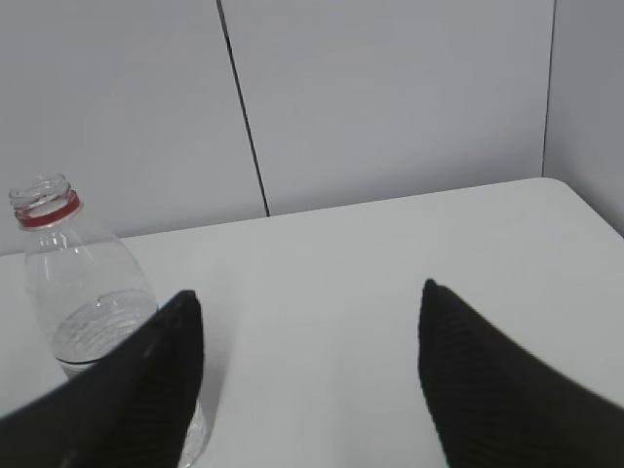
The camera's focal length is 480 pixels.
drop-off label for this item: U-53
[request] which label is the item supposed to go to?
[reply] It should go to U-53.
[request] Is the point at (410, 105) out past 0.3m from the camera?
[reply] Yes
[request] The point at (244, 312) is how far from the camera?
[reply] 0.484m
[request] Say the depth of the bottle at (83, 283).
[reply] 0.264m
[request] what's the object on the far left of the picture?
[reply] It's a clear, see-through bottle with a red ring around its neck and no cap on.
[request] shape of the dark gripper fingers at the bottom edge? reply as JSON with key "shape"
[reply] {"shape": "tapered with rounded tips"}
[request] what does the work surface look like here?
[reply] It's a plain white flat surface with pale upright panels behind it.
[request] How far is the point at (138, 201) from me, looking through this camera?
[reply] 0.641m
